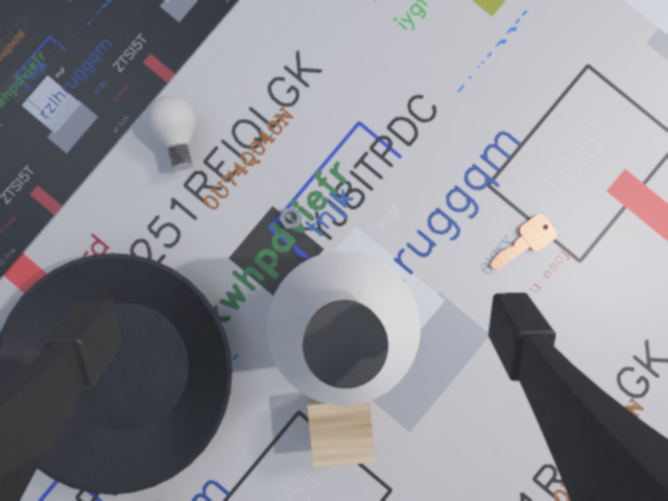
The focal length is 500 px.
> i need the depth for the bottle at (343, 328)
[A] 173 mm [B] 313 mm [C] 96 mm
A
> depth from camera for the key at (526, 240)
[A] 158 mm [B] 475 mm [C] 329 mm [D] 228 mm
C
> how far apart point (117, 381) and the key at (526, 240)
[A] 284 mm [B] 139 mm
A
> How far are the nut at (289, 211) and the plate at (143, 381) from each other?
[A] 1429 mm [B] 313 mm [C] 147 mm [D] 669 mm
C
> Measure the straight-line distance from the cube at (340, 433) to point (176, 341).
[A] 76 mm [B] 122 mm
B
